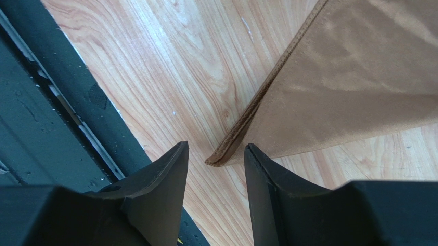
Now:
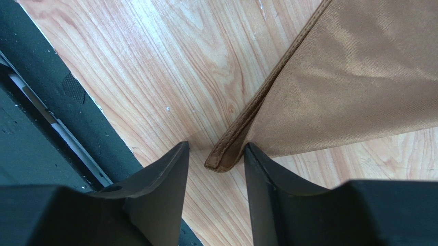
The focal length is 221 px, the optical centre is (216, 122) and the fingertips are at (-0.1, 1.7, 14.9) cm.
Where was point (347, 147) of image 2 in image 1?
[327, 148]
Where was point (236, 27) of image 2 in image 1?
[230, 47]
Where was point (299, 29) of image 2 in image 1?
[281, 50]
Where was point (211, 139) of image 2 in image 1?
[209, 138]
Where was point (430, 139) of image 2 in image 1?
[398, 141]
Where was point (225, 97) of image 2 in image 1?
[221, 104]
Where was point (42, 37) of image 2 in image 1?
[76, 56]
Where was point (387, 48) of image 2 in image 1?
[354, 67]
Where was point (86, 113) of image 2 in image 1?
[106, 117]
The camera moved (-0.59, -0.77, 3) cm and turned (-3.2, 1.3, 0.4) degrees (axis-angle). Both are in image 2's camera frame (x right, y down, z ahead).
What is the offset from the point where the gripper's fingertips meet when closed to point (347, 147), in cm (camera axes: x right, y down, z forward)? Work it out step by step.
In image 1: (327, 148)
Lens distortion: small
Corrected for the turn = (327, 148) rotated by (3.2, -1.3, -0.4) degrees = (320, 135)
Disparity in x = 320 - 347 = -27 px
Pixels from centre = 320 - 216 = 104 px
Depth = (focal length * move right - pixels from centre * move ahead) / disparity = (221 * (-0.59) - 104 * 3) / (-27) = (-130.39 - 312) / (-27) = -442.39 / (-27) = 16.4 cm
Right of the camera = (x - centre x) * depth / focal length = (347 - 216) * 16.4 / 221 = 9.7 cm
Down from the camera = (y - centre y) * depth / focal length = (147 - 122) * 16.4 / 221 = 1.9 cm
From the fingertips = (right, down, depth) - fingertips = (9.7, 1.9, 16.4) - (-0.1, 1.7, 14.9) = (9.8, 0.2, 1.5) cm
Between the fingers? no
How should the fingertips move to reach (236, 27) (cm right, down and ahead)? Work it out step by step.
In image 1: (230, 47)
Lens distortion: small, but there's too little parallax to triangulate reliably
Depth by eye ~ 13.1 cm
Right of the camera = (x - centre x) * depth / focal length = (236 - 216) * 13.1 / 221 = 1.2 cm
Down from the camera = (y - centre y) * depth / focal length = (27 - 122) * 13.1 / 221 = -5.6 cm
From the fingertips = (right, down, depth) - fingertips = (1.2, -5.6, 13.1) - (-0.1, 1.7, 14.9) = (1.3, -7.3, -1.8) cm
Between the fingers? no
